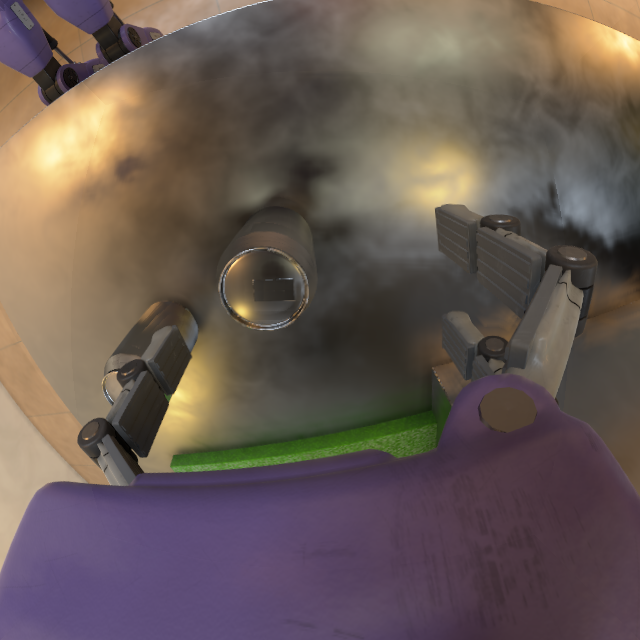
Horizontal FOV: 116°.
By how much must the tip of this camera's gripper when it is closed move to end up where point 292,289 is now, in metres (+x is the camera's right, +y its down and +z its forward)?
(-0.010, -0.014, 0.035)

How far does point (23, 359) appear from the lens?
55.54 inches

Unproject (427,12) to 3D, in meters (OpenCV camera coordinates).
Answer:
(0.097, -0.277, 0.178)

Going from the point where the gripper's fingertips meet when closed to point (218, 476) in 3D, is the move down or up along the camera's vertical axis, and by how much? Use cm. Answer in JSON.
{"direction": "down", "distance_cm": 2.7}

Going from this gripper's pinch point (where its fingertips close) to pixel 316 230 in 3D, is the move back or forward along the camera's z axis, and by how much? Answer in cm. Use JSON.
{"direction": "forward", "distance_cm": 13.6}

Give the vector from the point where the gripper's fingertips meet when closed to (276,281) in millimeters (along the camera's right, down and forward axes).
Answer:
(-19, -18, 32)

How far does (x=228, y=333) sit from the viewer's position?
33.2 centimetres

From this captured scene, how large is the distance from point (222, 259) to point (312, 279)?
55 mm

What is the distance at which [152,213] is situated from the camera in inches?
10.29

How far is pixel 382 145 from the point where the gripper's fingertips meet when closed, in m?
0.189

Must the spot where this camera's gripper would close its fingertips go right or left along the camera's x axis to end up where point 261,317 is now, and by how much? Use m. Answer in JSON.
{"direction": "left", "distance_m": 0.030}

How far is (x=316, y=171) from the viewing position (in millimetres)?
256

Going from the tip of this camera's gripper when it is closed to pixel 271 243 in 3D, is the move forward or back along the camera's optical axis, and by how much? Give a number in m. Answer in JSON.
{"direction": "forward", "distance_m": 0.026}

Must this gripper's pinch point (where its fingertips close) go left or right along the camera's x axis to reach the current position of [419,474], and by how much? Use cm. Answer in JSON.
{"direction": "right", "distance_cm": 1.6}

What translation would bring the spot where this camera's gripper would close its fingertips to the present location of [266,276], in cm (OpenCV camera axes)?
(-2.5, -2.1, 3.2)

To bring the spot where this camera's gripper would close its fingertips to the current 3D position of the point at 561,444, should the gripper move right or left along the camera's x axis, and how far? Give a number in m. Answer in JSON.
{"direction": "right", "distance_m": 0.031}

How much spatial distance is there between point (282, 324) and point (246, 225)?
0.077m

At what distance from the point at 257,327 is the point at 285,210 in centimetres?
10.8

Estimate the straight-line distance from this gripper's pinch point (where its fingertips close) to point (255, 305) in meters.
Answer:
0.052

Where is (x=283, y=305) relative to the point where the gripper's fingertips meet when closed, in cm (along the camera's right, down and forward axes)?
(-1.6, -0.5, 4.1)
